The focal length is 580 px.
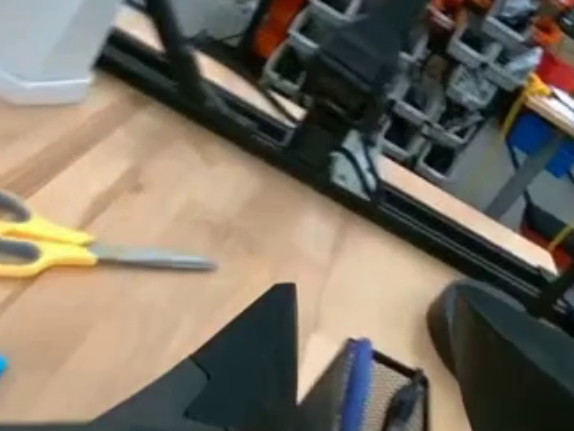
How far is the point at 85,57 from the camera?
0.517 meters

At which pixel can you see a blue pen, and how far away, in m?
(349, 394), 0.295 m

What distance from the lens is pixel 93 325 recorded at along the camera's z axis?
1.208 ft

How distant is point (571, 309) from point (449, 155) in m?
1.674

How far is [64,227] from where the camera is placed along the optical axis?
1.333 ft

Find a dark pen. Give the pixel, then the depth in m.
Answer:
(397, 417), 0.292 m

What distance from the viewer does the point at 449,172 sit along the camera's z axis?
2289 mm

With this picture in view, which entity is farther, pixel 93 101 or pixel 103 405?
pixel 93 101

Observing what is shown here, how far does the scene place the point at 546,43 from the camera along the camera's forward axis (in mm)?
2000

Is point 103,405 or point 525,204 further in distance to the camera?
point 525,204

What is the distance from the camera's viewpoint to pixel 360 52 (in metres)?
0.562

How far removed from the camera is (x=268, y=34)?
2507mm

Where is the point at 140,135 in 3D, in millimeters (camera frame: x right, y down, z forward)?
(-139, -76, 552)

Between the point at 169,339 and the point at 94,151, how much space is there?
201 millimetres

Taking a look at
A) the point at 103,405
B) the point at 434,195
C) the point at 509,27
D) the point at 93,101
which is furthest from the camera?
the point at 509,27

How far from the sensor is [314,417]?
1.015 ft

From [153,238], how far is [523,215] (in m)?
2.300

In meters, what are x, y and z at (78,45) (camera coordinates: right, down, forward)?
(-0.178, -0.146, 0.496)

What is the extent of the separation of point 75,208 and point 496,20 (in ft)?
6.165
